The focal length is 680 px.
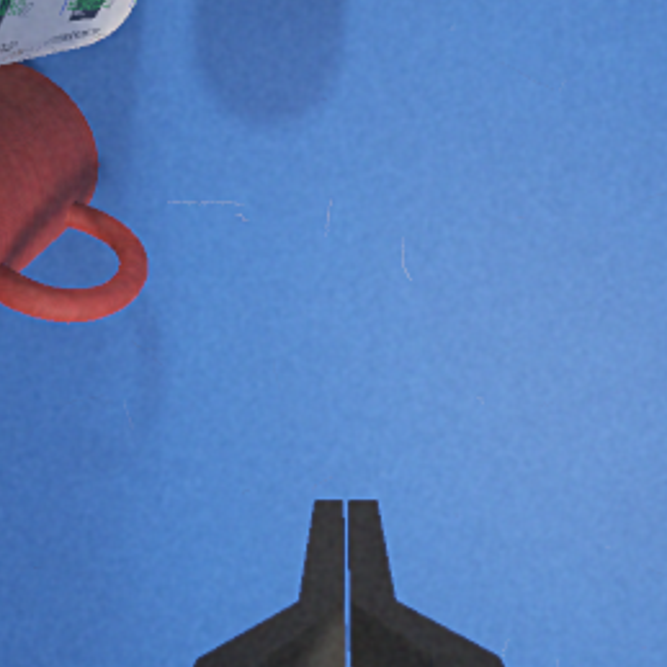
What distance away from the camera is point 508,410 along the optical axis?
1.071 ft

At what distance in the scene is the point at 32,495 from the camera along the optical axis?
1.140 ft

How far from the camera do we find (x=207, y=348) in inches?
12.20

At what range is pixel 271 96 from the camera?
0.849 feet

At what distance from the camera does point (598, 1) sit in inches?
9.59

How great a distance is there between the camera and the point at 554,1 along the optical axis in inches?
9.58

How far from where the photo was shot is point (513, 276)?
0.295 metres

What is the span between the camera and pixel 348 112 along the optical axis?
262mm
